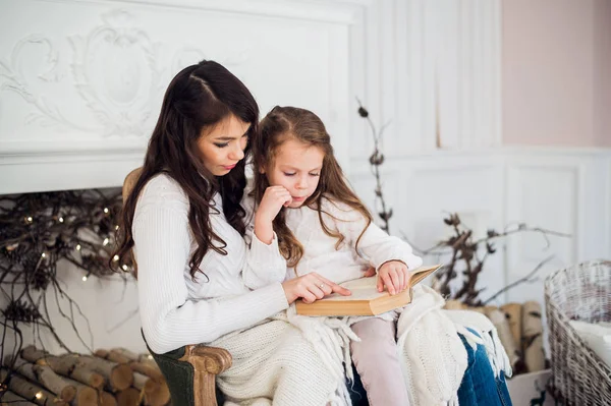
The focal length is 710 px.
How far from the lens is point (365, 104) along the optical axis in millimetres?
3283

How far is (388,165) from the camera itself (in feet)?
11.1

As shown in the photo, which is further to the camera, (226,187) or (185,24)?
(185,24)

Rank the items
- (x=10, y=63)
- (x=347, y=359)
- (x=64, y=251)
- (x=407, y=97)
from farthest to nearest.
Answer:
(x=407, y=97) → (x=64, y=251) → (x=10, y=63) → (x=347, y=359)

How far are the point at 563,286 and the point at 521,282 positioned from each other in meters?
1.00

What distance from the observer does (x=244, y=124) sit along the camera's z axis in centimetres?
179

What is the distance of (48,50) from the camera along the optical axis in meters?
2.21

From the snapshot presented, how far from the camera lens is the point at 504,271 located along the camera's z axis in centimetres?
370

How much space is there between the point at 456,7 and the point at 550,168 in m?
0.93

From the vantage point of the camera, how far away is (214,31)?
2.50 meters

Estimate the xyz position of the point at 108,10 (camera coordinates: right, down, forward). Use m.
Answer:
(-0.63, -0.62, 2.28)

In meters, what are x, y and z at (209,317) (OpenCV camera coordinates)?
(-0.23, 0.27, 1.68)

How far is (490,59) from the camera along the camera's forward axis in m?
3.59

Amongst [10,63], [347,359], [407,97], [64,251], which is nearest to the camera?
[347,359]

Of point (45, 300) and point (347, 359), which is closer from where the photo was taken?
point (347, 359)

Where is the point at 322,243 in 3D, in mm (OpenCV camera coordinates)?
(48, 116, 2023)

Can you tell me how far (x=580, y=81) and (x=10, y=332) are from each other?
278cm

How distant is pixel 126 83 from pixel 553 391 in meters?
1.89

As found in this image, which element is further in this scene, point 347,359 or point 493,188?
point 493,188

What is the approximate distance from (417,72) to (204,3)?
1.33 m

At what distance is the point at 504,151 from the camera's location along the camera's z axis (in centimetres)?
366

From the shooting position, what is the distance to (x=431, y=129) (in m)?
3.50

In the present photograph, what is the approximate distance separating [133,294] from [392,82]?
1.54 metres
